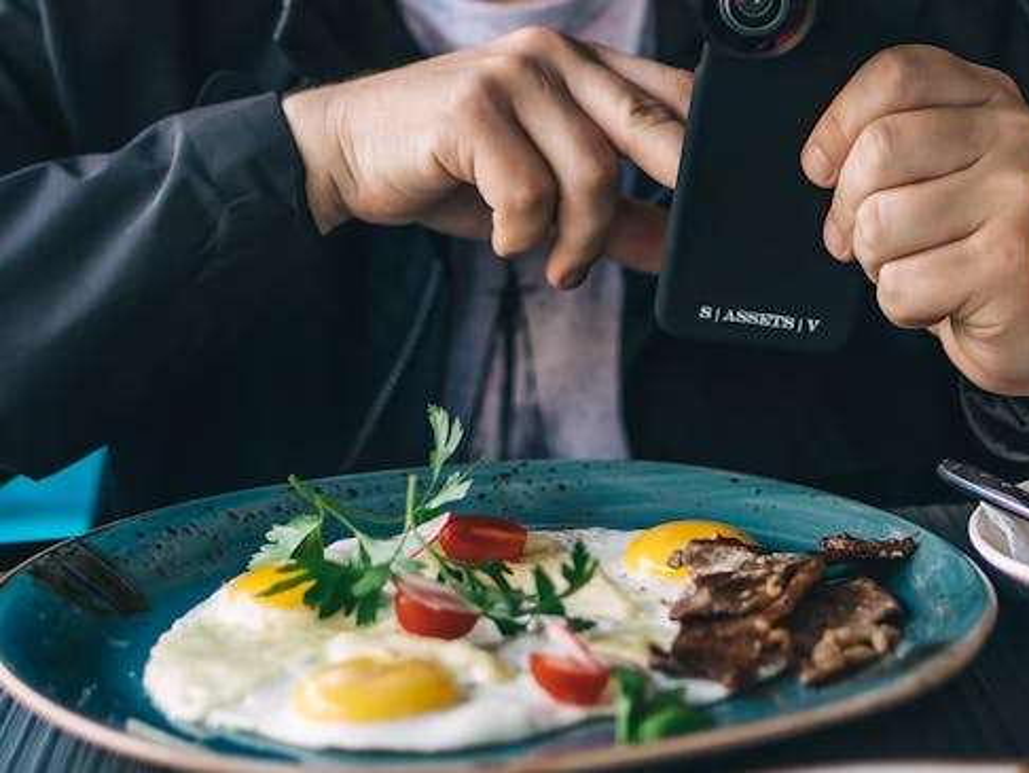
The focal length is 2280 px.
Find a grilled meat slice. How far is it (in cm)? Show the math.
Position in the image: (752, 587)
Edge pixels: (672, 608), (824, 568)
Span in pixels = sqrt((824 - 672)**2 + (608 - 568)**2) = 157 px
Actual span ~ 4.6 cm
Depth = focal length * actual span / span in pixels = 2280 * 4.6 / 157 = 66.8 cm
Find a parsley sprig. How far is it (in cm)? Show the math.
Position in the image: (394, 558)
Edge pixels: (267, 536), (593, 570)
Span in pixels = sqrt((593 - 267)**2 + (570 - 536)**2) = 328 px
Actual span ~ 9.6 cm
Depth = focal length * actual span / span in pixels = 2280 * 9.6 / 328 = 66.7 cm
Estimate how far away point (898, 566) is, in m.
0.71
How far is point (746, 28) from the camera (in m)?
0.76
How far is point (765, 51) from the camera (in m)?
0.78
